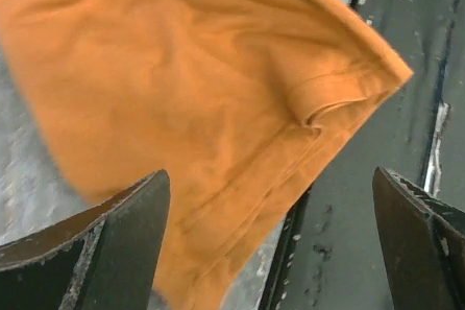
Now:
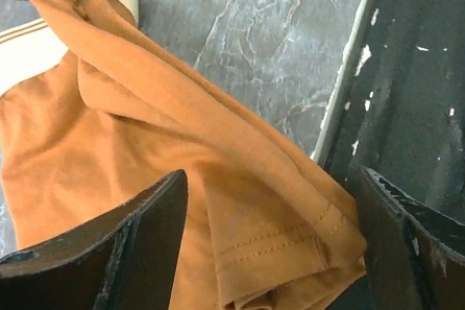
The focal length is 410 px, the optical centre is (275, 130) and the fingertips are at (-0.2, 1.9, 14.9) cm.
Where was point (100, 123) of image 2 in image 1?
out of view
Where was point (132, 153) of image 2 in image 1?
[194, 17]
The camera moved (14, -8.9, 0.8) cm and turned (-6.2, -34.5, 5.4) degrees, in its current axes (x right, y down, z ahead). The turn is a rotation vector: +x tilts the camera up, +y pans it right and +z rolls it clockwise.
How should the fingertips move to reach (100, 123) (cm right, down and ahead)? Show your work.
Same point in image 1: out of view, so can't triangulate
Estimated depth ≈ 19.7 cm
Right of the camera = (x - centre x) × depth / focal length = (100 - 275) × 19.7 / 410 = -8.4 cm
Down from the camera = (y - centre y) × depth / focal length = (123 - 130) × 19.7 / 410 = -0.3 cm
From the fingertips = (right, down, depth) - fingertips = (-8.4, -0.3, 19.7) - (-0.2, 1.9, 14.9) = (-8.2, -2.2, 4.8) cm
Between the fingers? no
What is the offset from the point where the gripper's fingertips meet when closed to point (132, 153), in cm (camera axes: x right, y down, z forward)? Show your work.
Same point in image 1: (194, 17)
Lens distortion: small
Corrected for the turn = (194, 17) rotated by (6.2, 34.5, -5.4) degrees = (439, -46)
Parallax in x = 439 - 132 = 307 px
Pixels from centre = 439 - 275 = 164 px
Depth = (focal length × move right - pixels from centre × move ahead) / parallax = (410 × 14 - 164 × 0.8) / 307 = (5740 - 131.2) / 307 = 5608.8 / 307 = 18.3 cm
Right of the camera = (x - centre x) × depth / focal length = (132 - 275) × 18.3 / 410 = -6.4 cm
Down from the camera = (y - centre y) × depth / focal length = (153 - 130) × 18.3 / 410 = 1.0 cm
From the fingertips = (right, down, depth) - fingertips = (-6.4, 1.0, 18.3) - (-0.2, 1.9, 14.9) = (-6.2, -0.9, 3.4) cm
Between the fingers? no
